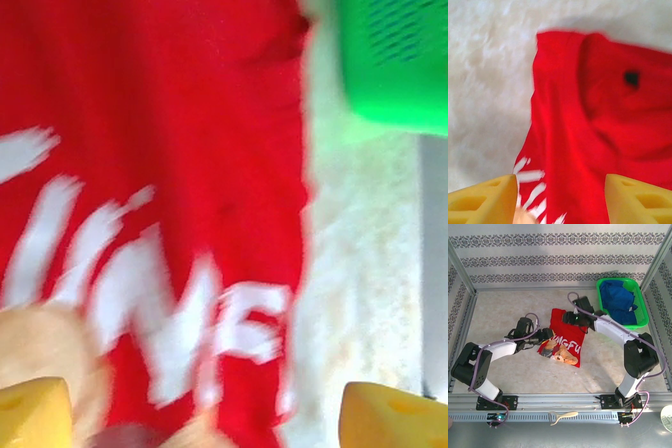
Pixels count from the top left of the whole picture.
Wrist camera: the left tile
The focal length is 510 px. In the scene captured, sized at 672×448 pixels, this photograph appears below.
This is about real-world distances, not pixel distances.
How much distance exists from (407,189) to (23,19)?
0.500m

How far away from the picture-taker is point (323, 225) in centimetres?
37.2

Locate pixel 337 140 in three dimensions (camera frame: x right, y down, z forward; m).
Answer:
(0.087, -0.065, 0.394)

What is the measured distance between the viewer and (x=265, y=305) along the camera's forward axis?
0.226 metres

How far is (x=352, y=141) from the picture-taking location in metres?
0.422

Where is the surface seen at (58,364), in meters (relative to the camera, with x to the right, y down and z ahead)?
(-0.045, 0.038, 0.135)

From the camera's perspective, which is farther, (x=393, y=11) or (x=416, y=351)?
(x=416, y=351)

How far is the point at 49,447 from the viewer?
0.269ft

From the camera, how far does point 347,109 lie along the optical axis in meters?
0.411

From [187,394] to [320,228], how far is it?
22.4 centimetres

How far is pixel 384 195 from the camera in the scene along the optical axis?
498 millimetres

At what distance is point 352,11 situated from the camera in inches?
14.86

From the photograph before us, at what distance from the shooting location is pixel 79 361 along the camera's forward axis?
140mm

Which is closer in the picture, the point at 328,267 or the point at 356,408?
the point at 356,408

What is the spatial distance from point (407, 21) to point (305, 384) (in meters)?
0.259

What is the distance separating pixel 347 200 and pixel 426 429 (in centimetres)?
34.9

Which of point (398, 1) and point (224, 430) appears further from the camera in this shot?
point (398, 1)
